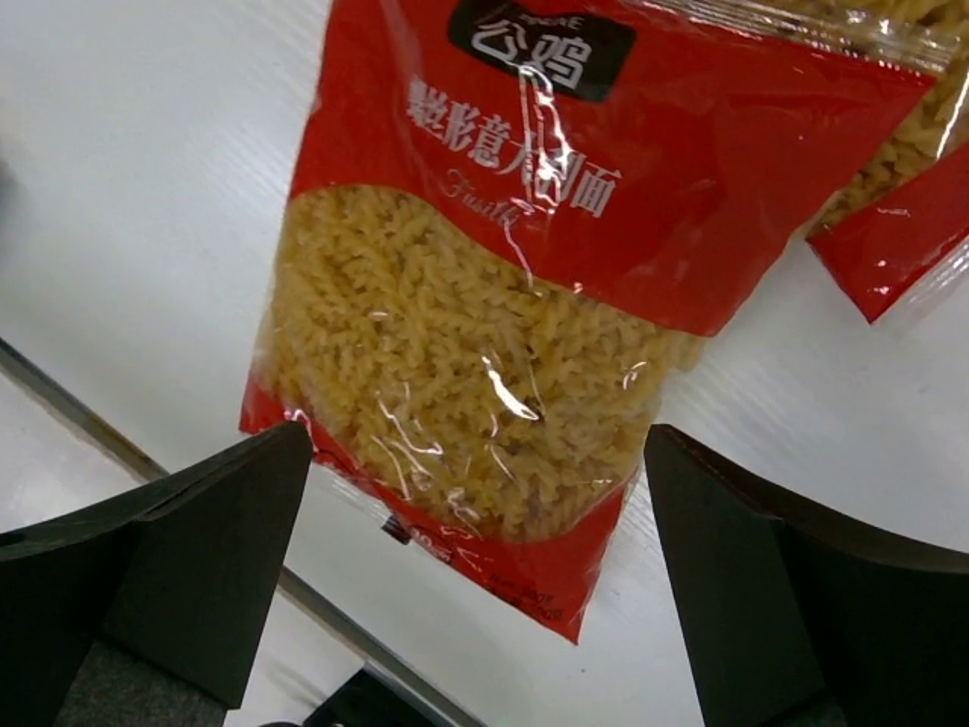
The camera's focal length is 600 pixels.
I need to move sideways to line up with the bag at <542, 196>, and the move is 0.02 m right.
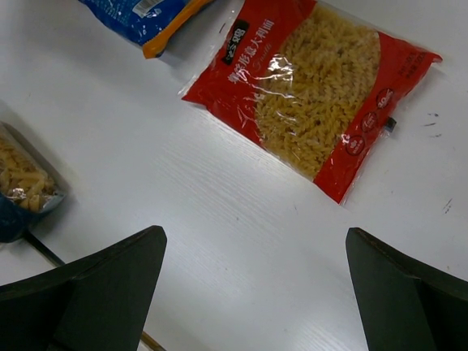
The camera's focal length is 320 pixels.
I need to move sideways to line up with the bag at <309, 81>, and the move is 0.05 m right.
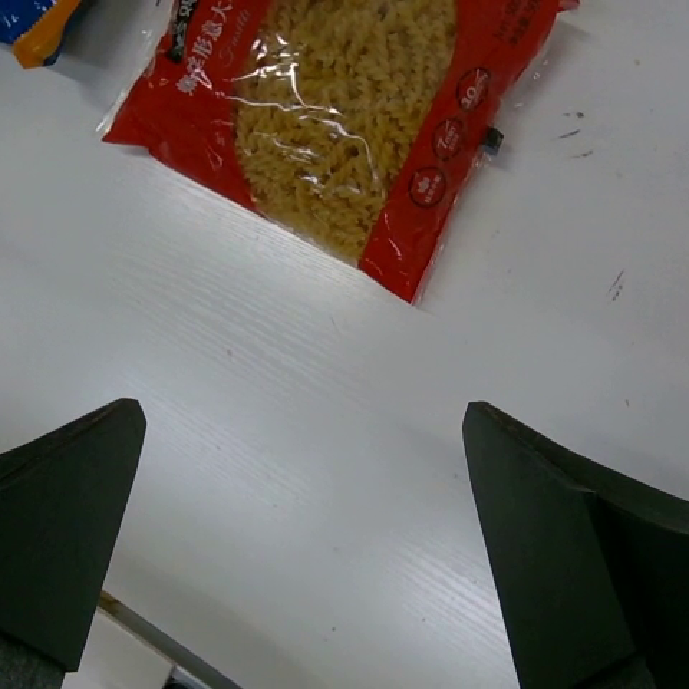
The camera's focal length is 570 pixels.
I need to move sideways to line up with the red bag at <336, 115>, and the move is 0.01 m right.
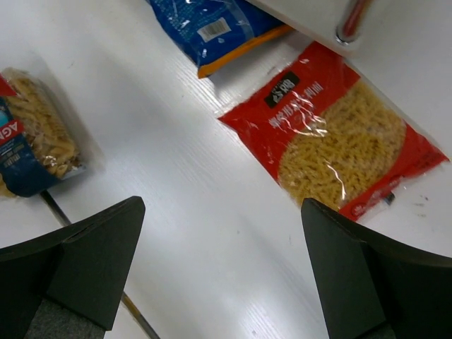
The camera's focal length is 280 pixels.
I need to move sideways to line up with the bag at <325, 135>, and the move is 0.12 m right.
